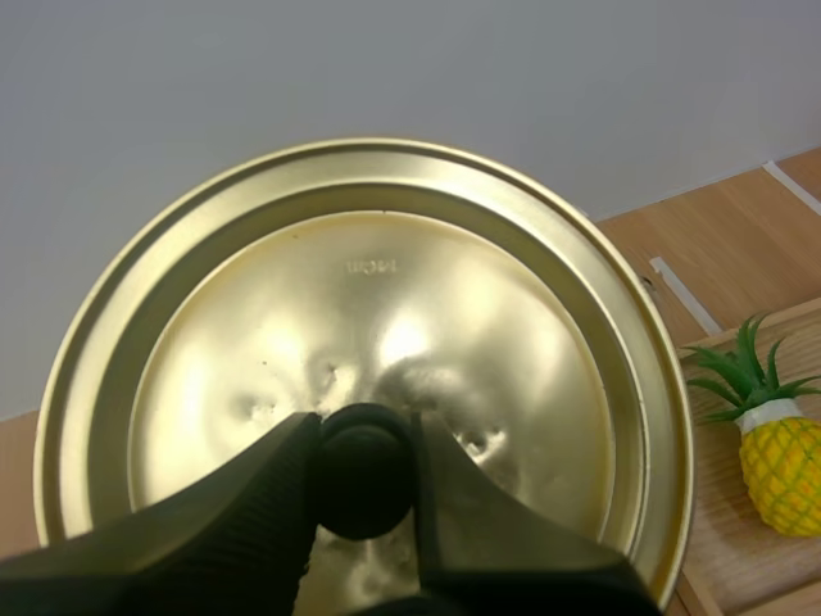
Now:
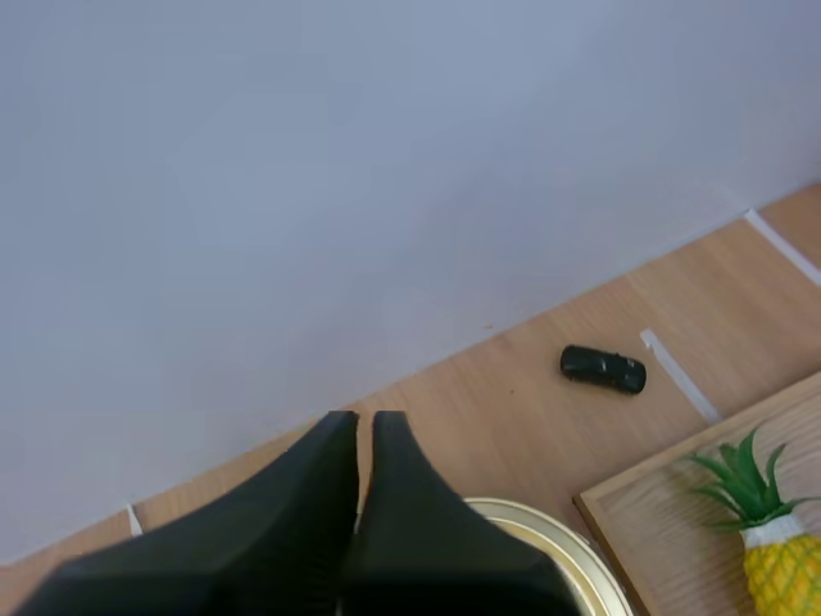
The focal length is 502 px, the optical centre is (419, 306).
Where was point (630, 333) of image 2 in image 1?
[640, 258]
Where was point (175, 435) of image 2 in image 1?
hidden
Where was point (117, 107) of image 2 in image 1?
out of view
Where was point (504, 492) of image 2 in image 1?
hidden
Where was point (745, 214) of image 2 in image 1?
[764, 165]
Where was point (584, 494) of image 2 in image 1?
hidden
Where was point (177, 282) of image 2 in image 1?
[210, 78]
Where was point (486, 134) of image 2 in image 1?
out of view
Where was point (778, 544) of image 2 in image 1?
[773, 422]
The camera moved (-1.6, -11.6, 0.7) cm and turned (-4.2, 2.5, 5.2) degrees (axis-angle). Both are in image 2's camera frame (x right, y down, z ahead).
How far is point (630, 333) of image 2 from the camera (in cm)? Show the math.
Match in image 1: (640, 258)
Lens distortion: small
Corrected for the turn = (640, 258) rotated by (4.2, -2.5, -5.2) degrees = (610, 203)
Shift in y = 203 - 333 = -130 px
Pixels from centre = 203 - 306 = -103 px
Depth = (focal length * move down - pixels from centre * move ahead) / shift = (502 * (-11.6) - (-103) * 0.7) / (-130) = (-5823.2 - (-72.1)) / (-130) = -5751.1 / (-130) = 44.2 cm
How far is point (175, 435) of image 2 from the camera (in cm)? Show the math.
Match in image 1: hidden, so can't triangulate
Depth ≈ 35.5 cm
